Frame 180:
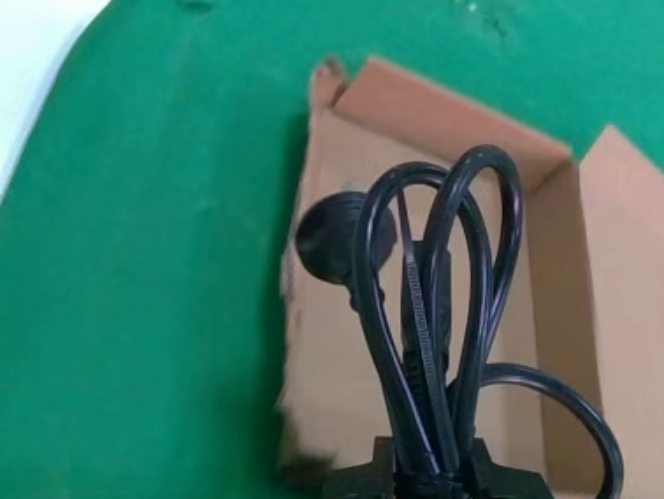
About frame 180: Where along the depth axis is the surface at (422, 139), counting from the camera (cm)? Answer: 48.2 cm.
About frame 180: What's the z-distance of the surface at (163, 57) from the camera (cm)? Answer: 42.3 cm.
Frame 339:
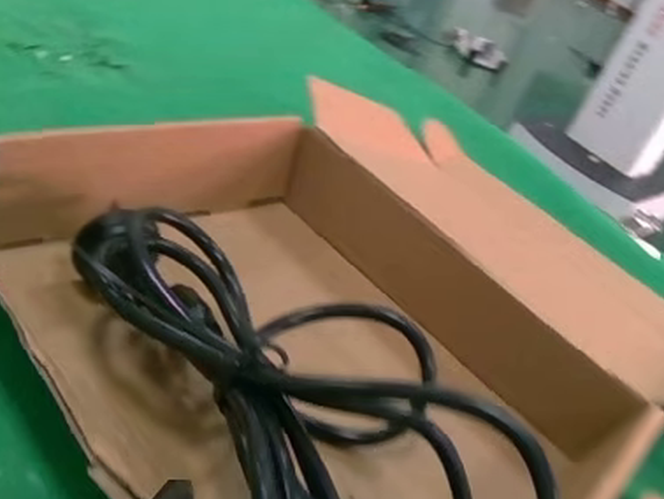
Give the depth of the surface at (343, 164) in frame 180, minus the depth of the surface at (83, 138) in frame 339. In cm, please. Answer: 14.8 cm.
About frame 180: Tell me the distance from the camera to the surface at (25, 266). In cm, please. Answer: 34.1 cm.
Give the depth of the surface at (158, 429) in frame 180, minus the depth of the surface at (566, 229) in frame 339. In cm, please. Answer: -20.1 cm.
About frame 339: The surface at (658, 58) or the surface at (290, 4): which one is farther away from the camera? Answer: The surface at (658, 58).
